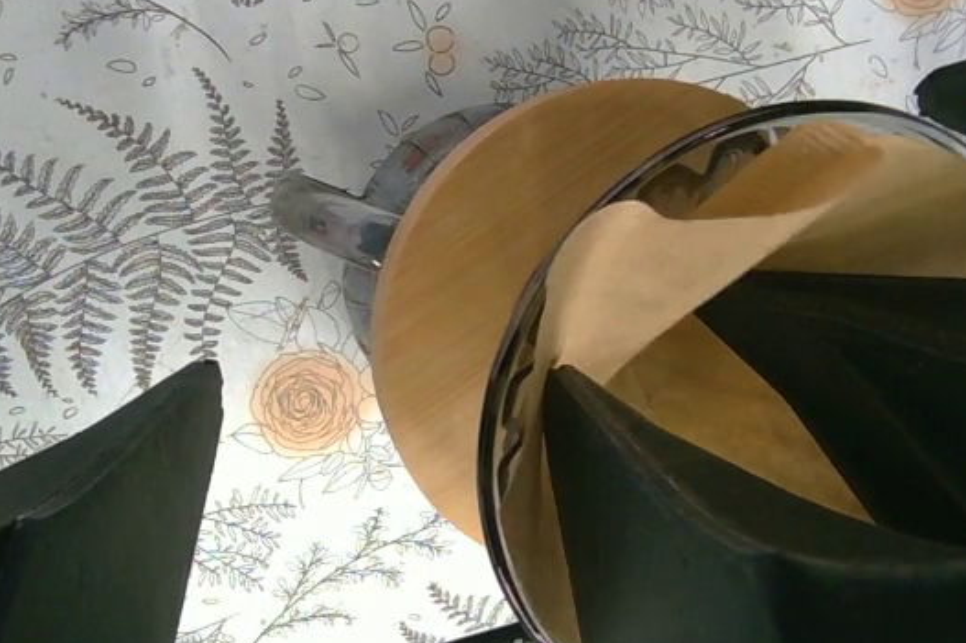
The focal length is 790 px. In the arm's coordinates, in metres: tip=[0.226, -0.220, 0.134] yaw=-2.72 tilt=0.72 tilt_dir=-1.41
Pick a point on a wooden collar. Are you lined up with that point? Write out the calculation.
Wooden collar: at (466, 272)
Where the gripper would land, going straight down: (302, 267)
Offset right in the picture ~ 0.024 m
Offset up in the picture ~ 0.016 m
Picture right, in the arm's axes = (cos(yaw), sin(yaw)) = (cos(-2.72), sin(-2.72)) = (-0.912, -0.409)
Picture up, in the arm's axes = (-sin(yaw), cos(yaw)) = (0.409, -0.912)
Move = offset right * picture right + offset up * picture up = 0.024 * (-0.912, -0.409) + 0.016 * (0.409, -0.912) = (-0.015, -0.024) m
Goal = tip + move = (0.226, -0.220) + (-0.015, -0.024) = (0.211, -0.244) m
Length of the move = sqrt((-0.015)**2 + (-0.024)**2) = 0.028 m
Lined up (within 0.02 m)? 0.028 >= 0.02, so no
